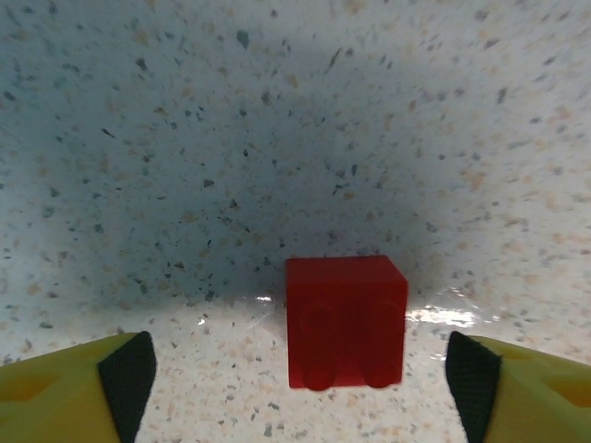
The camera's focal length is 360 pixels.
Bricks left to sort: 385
Input: Along the viewing direction, how far away is the spot at pixel <47, 164> (centimeters)? Roughly is fine.
Output: 10 centimetres
Input: From where this photo was taken, how far away is the small red lego near <346, 321> (centimeters)? Roughly is fine.
Output: 9 centimetres
Input: Let me know the depth of the spot at pixel <383, 48>. Report lengths in centimeters. Roughly is fine.
Output: 10 centimetres
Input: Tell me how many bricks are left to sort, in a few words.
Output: 385 bricks
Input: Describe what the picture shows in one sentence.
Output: A small red toy brick sits on a pale speckled surface between two yellow gripper fingers with dark tips.
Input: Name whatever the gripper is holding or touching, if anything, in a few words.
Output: Nothing at the moment
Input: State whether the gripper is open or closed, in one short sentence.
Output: The gripper is open.
Input: Roughly how far is the small red lego near <346, 321> from the spot at pixel <183, 276> in the actual scene (centimeters)? Roughly is fine.
Output: 5 centimetres
